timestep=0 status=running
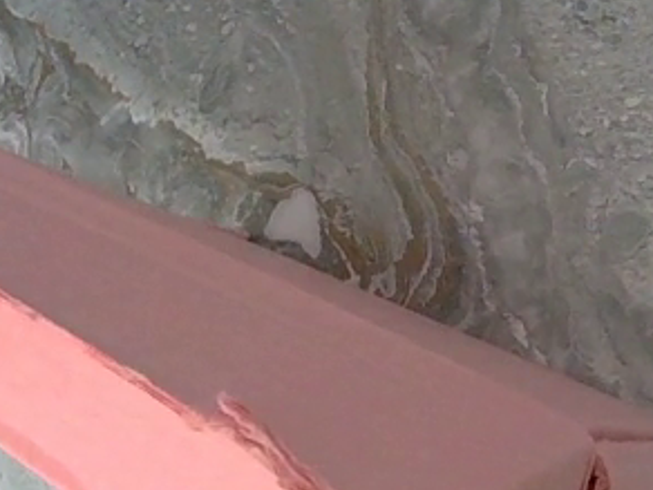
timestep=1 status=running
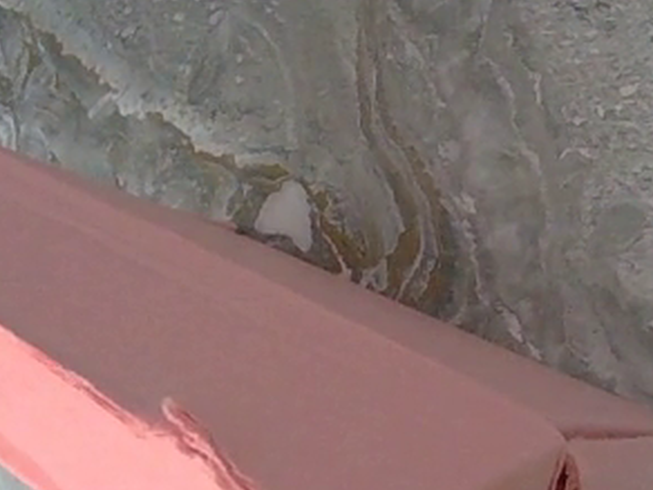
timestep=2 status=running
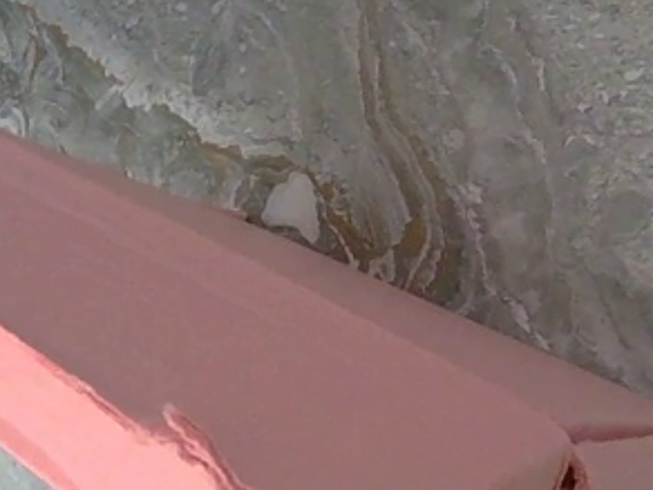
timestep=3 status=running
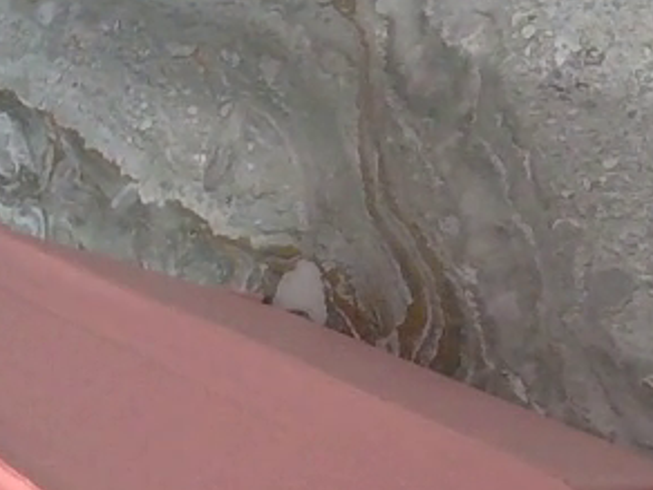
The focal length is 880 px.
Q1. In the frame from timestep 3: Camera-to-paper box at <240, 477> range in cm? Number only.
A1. 12.4

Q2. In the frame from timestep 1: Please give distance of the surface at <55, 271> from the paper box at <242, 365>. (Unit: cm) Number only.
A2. 3.5

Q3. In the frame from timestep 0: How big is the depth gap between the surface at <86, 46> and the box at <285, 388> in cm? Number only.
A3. 22.2

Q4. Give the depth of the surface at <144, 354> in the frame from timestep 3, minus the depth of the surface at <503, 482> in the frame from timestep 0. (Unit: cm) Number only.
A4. 6.7

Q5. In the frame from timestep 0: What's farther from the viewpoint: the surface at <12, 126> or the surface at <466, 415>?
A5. surface at <12, 126>

